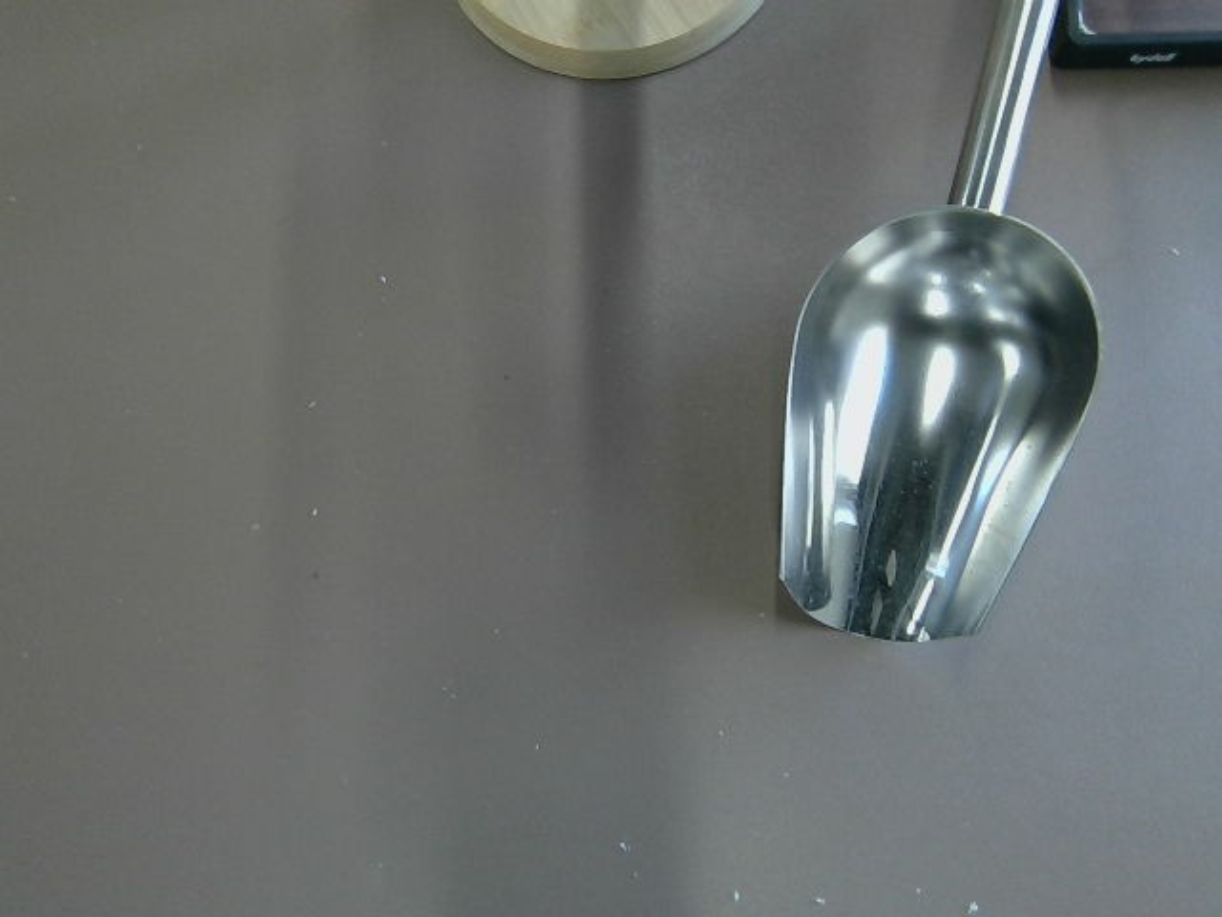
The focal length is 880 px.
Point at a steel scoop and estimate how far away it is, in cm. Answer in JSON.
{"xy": [944, 363], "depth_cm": 30.7}
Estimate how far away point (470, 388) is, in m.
0.342
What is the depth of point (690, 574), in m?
0.326
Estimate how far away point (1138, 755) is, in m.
0.303
